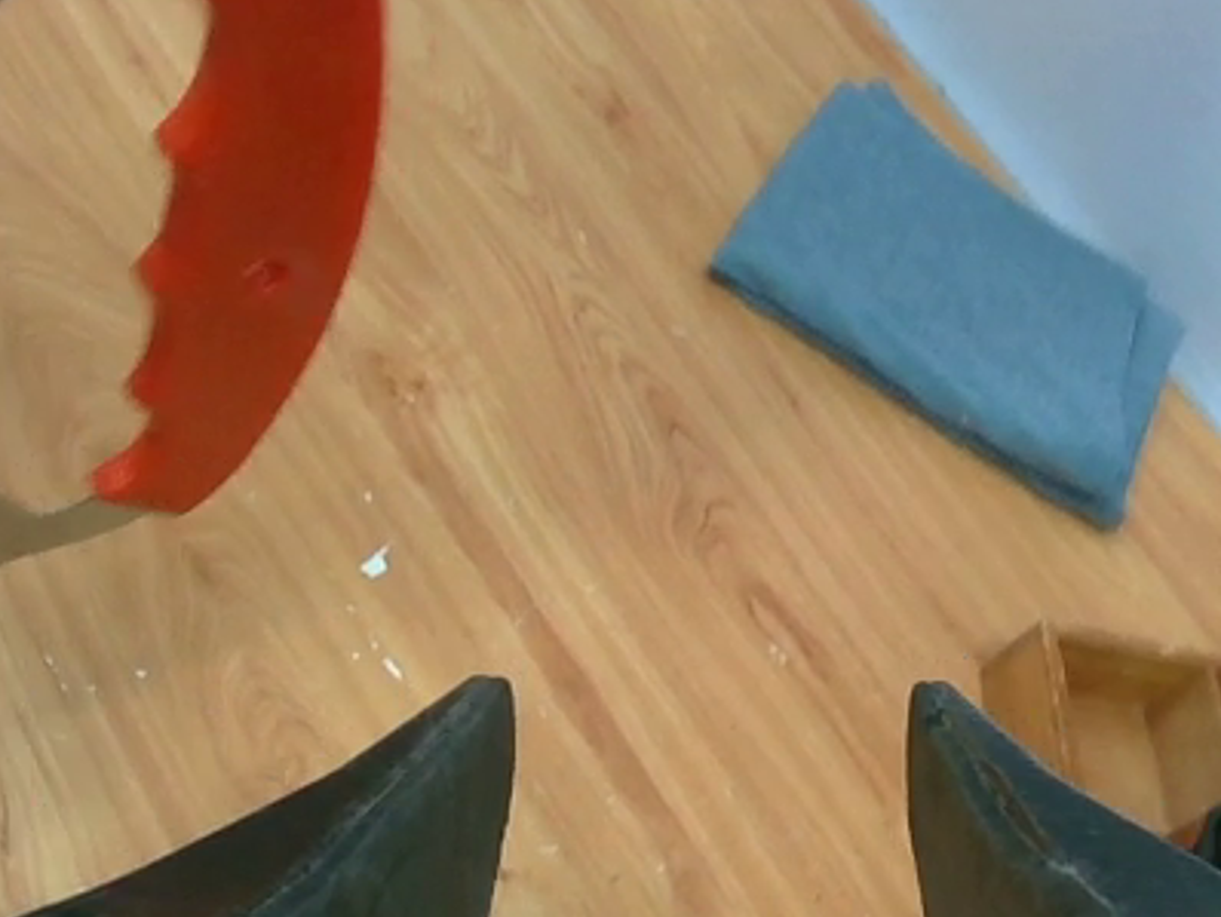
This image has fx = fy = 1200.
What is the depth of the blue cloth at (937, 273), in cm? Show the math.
True size ~ 23.9 cm
Endpoints: (776, 167), (1153, 416)
Size in the image = sqrt((1153 - 776)**2 + (416 - 167)**2) = 452 px
Depth = focal length * true size / size in the image = 1200 * 23.9 / 452 = 63.5 cm
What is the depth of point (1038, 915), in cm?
8.3
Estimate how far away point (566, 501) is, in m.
0.48
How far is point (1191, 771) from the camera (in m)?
0.52
